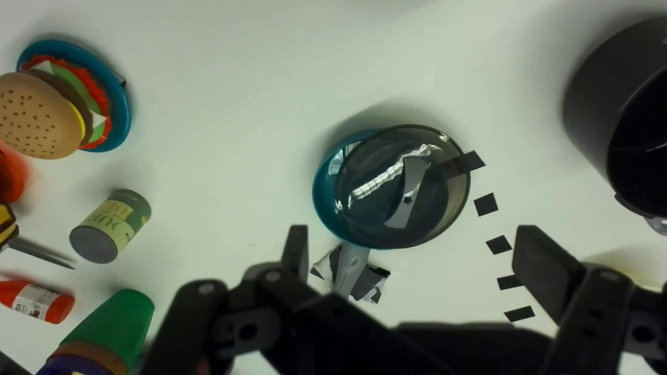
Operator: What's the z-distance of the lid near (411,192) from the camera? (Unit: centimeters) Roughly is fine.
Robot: 29 cm from the camera.
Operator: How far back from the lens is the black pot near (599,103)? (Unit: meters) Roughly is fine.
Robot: 0.22 m from the camera.
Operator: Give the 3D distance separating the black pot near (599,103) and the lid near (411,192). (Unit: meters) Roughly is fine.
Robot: It comes to 0.13 m.
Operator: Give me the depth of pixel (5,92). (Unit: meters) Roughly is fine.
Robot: Estimated at 0.27 m.
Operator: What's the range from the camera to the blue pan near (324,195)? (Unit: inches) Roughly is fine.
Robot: Its depth is about 13 in.
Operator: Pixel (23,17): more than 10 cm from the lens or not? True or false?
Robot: true
